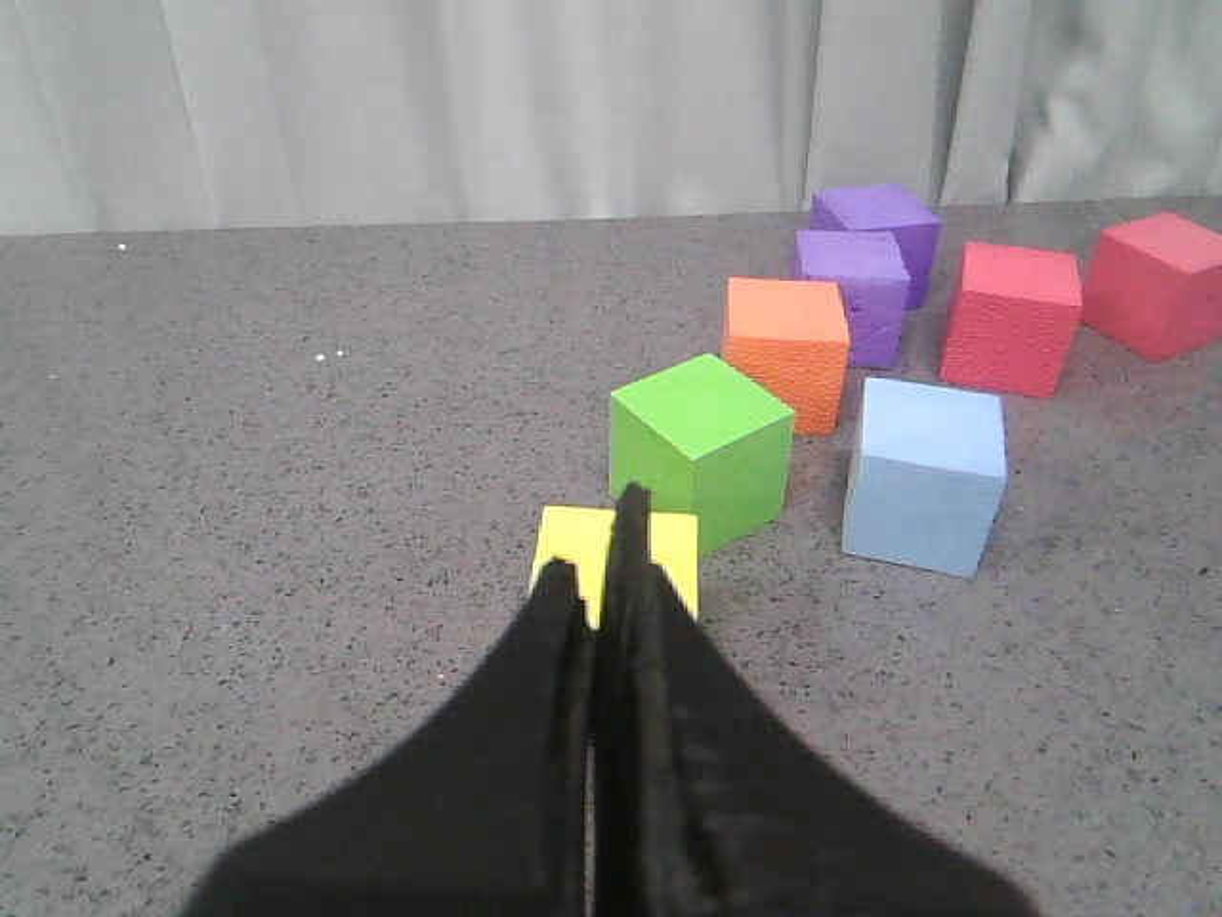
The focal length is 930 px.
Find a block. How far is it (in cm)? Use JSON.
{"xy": [927, 469], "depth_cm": 39.1}
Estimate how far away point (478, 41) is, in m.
0.647
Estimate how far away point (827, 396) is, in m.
0.485
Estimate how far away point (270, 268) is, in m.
0.652
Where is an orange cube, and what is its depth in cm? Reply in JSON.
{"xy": [787, 325], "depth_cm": 47.6}
